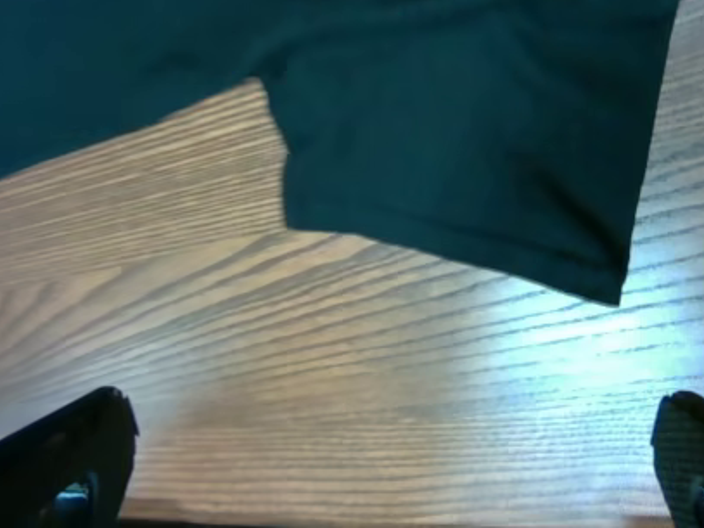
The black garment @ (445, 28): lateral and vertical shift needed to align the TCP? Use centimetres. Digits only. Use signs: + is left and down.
(-2.0, -4.6)
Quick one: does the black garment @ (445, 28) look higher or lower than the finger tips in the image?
higher
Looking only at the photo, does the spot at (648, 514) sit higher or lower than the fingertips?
lower
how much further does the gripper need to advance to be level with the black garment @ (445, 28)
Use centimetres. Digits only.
16.2
